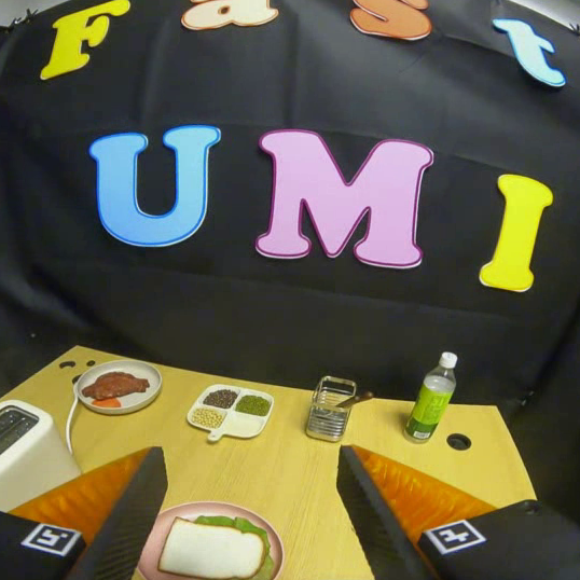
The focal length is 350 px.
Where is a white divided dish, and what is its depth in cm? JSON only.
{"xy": [242, 426], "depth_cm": 65.1}
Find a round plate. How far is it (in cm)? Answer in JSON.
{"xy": [132, 401], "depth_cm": 71.8}
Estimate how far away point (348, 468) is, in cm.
12.7
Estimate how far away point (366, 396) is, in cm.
63.2
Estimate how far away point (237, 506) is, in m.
0.441
